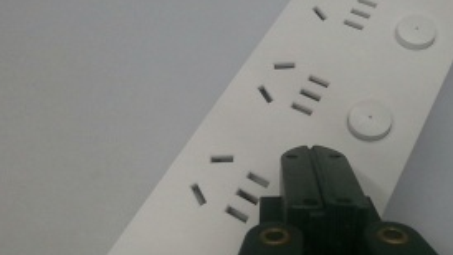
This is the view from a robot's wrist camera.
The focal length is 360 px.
> Would you need to subtract from the power strip's x-coordinate to reach the centre's x?
yes
> From the camera's view, which way should the power strip be slid if it is meant to get closer to the round button seen at <415, 30> sideways: right or left?
right
> Ranked by vertical place in the image, with rank 1 nearest the top edge, which of the round button seen at <415, 30> or the power strip has the higher-numbered rank?
the power strip
> Starting a slow downward pan at the top of the picture, which would a viewer see before the other: the power strip or the round button seen at <415, 30>?
the round button
